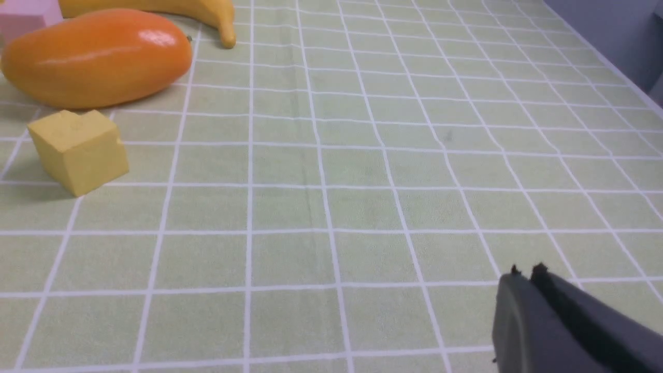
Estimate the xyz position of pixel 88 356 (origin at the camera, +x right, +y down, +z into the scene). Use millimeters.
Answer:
(-113, 72, 211)

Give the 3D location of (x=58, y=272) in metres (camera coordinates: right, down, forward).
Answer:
(-0.143, 0.039, 0.240)

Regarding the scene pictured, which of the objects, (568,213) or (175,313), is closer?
(175,313)

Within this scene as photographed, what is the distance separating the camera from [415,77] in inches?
17.21

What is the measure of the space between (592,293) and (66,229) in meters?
0.301

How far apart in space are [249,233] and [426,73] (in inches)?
10.10

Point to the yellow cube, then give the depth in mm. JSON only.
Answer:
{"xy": [78, 151], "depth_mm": 261}

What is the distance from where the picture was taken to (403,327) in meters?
0.243

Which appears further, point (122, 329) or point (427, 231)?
point (427, 231)

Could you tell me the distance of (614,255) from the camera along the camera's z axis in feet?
0.987

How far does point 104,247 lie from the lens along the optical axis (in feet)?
0.836

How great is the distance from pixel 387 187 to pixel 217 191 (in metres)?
0.112

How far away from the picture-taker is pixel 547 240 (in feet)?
0.993

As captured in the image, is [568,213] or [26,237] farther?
[568,213]

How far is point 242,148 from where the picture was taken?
329 millimetres

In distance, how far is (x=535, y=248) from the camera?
29.6 cm

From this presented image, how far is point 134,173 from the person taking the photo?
29.8cm

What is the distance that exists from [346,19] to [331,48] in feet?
0.232
